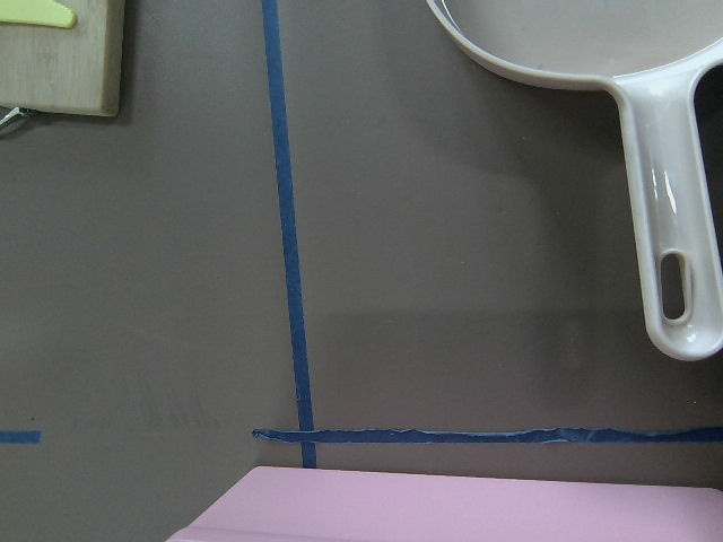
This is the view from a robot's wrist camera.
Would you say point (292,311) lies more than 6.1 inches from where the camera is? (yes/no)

Yes

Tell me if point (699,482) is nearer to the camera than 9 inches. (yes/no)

No

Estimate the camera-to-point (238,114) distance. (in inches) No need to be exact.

13

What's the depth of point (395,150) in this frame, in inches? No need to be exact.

13

